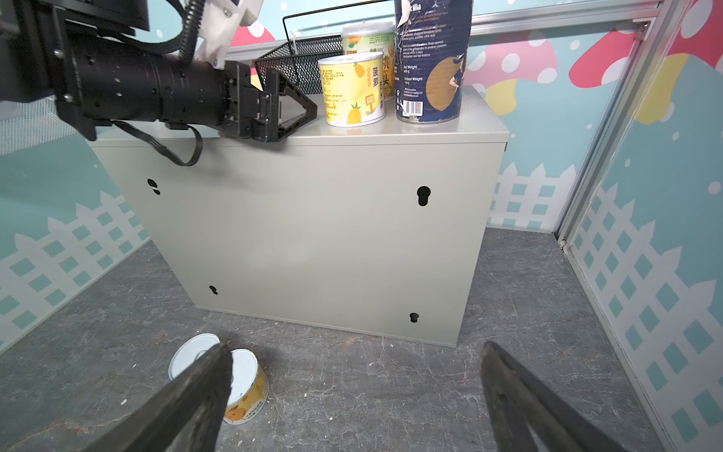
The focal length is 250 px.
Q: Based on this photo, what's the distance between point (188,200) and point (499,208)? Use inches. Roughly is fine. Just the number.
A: 28
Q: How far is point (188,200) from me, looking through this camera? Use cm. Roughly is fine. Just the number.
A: 37
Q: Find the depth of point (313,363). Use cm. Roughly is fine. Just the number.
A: 44
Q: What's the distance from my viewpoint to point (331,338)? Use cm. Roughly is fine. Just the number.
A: 47
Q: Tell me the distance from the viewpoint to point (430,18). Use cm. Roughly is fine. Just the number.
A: 22
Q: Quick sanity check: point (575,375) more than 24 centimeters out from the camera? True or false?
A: true
